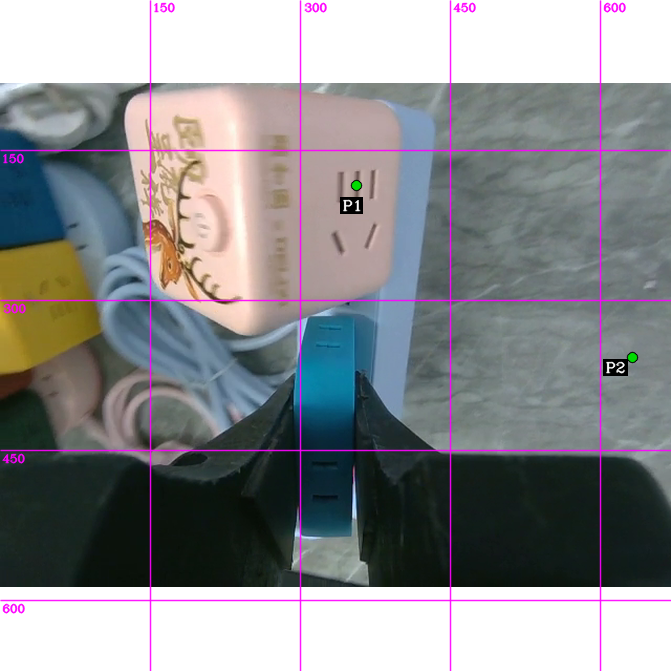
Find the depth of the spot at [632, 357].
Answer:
24.7 cm
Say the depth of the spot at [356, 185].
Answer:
10.7 cm
